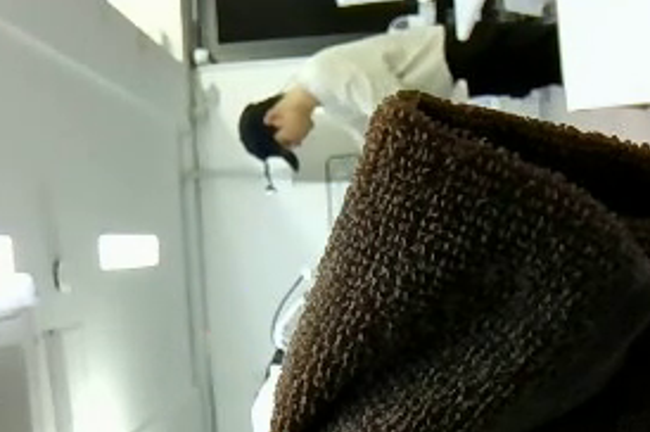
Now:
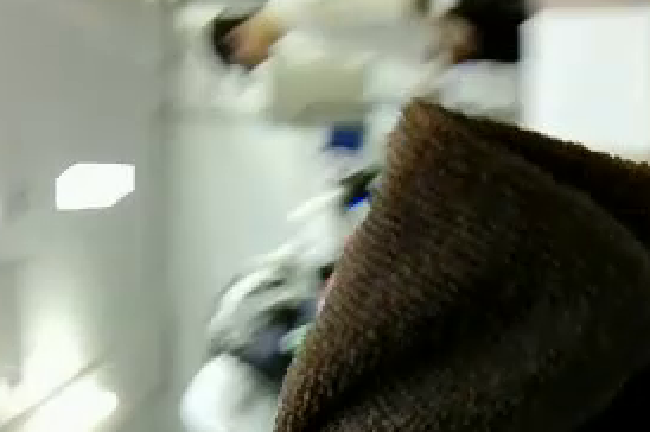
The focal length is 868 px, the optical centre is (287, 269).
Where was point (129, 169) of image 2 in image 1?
[159, 240]
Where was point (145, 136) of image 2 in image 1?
[176, 198]
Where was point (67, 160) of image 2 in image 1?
[102, 227]
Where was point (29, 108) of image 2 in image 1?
[61, 176]
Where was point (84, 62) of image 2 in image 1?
[111, 130]
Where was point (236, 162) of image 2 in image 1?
[266, 221]
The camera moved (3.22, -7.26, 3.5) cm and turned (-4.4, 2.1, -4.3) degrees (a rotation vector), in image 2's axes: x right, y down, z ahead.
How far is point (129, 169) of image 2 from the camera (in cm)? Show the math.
Same point in image 1: (159, 240)
Lens distortion: small
Without the rotation = (159, 240) rotated by (4.4, -2.1, 4.3) degrees = (131, 162)
Disparity in y = 162 - 169 = -7 px, too small to triangulate
Estimated depth ≈ 491.4 cm
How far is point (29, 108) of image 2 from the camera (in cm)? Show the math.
Same point in image 1: (61, 176)
Lens distortion: too large to triangulate
Estimated depth ≈ 363.8 cm
